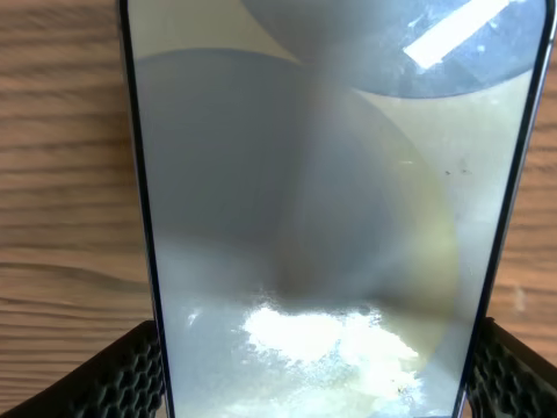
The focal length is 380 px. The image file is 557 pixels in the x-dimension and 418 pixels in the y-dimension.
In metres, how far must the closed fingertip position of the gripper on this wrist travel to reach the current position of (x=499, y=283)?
0.094

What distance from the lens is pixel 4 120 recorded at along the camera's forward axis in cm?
11.3

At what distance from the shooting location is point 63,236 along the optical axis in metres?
0.127

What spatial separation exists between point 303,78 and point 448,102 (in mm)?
26

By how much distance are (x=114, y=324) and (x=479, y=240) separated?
0.126 metres

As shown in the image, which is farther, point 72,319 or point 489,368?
point 72,319

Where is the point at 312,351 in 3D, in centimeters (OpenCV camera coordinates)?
(0.8, 3.2, 8.4)

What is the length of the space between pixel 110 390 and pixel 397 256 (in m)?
0.059

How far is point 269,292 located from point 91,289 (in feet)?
0.278

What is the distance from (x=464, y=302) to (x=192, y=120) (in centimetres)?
6.7

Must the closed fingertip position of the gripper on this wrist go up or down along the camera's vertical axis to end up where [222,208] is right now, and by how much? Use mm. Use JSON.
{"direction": "up", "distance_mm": 34}

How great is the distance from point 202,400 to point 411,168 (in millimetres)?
73

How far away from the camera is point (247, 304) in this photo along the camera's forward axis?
8.1 centimetres

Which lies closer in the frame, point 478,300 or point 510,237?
point 478,300

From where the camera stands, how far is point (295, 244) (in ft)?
0.248

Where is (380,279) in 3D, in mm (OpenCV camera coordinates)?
(21, 15, 77)

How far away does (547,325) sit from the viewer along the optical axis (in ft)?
0.497

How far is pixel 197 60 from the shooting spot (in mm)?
65

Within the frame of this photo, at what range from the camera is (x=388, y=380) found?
86mm

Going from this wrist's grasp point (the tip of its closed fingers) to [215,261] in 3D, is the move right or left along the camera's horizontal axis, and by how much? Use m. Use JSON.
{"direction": "left", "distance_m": 0.019}

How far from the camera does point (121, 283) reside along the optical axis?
5.32 inches

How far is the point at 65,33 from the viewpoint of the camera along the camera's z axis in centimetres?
10.5

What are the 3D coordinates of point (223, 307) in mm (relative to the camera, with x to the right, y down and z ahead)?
(-12, 21, 82)

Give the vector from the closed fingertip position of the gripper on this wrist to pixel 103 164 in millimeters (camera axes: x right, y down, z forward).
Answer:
(-59, -48, 24)

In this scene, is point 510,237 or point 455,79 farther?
point 510,237
